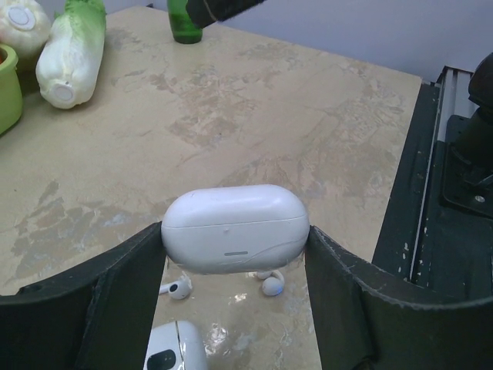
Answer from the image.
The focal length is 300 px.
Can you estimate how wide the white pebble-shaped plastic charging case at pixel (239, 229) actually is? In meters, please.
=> I'd estimate 0.037 meters.
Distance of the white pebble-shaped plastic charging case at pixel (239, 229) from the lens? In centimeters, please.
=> Close to 12.8 centimeters.
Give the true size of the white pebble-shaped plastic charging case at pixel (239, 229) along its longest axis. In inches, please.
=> I'd put the white pebble-shaped plastic charging case at pixel (239, 229) at 2.6 inches.
